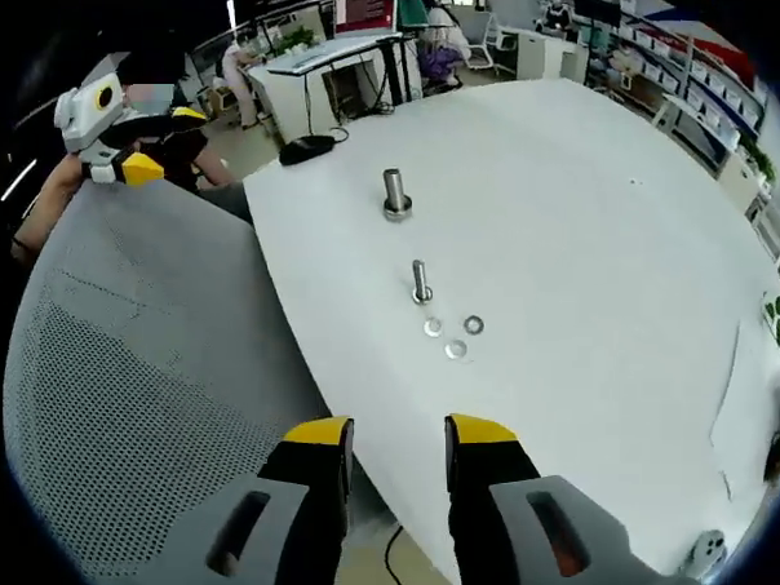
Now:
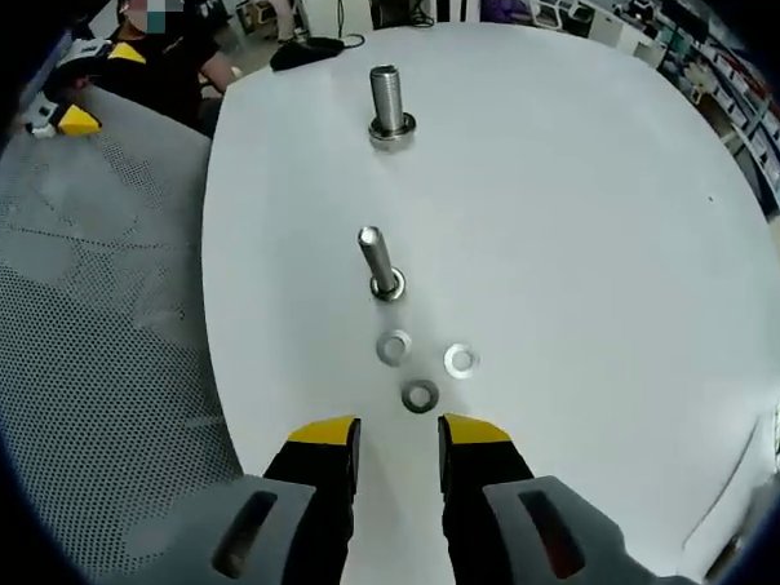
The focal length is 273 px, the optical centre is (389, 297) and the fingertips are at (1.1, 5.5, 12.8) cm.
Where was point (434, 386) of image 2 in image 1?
[463, 343]
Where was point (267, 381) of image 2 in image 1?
[357, 367]
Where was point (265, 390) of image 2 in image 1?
[356, 374]
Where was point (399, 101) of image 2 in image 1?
[401, 188]
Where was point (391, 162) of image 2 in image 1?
[401, 227]
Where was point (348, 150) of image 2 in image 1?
[368, 222]
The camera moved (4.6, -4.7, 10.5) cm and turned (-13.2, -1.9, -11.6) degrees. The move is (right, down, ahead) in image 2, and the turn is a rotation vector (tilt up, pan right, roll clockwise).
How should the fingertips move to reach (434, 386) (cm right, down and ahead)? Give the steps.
In image 1: (463, 343)
Lens distortion: small
With the camera's turn undone = (463, 343) rotated by (13.2, 1.9, 11.6) degrees = (467, 295)
Parallax in y = 295 − 386 = -91 px
Pixels from centre = 295 − 297 = -2 px
Depth = (focal length × move down − pixels from centre × move ahead) / parallax = (273 × (-4.7) − (-2) × 10.5) / (-91) = (-1283.1 − (-21)) / (-91) = -1262.1 / (-91) = 13.9 cm
Right of the camera ≈ 2.4 cm
Down from the camera ≈ 4.7 cm
Offset = (right, down, depth) − fingertips = (2.4, 4.7, 13.9) − (1.1, 5.5, 12.8) = (1.3, -0.8, 1.1) cm
Between the fingers? maybe
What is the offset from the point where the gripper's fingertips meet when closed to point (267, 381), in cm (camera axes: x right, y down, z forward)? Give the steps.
In image 1: (357, 367)
Lens distortion: too large to triangulate
Depth by eye ≈ 14.4 cm
Right of the camera ≈ -7.2 cm
Down from the camera ≈ 5.0 cm
Offset = (right, down, depth) − fingertips = (-7.2, 5.0, 14.4) − (1.1, 5.5, 12.8) = (-8.3, -0.5, 1.6) cm
Between the fingers? no
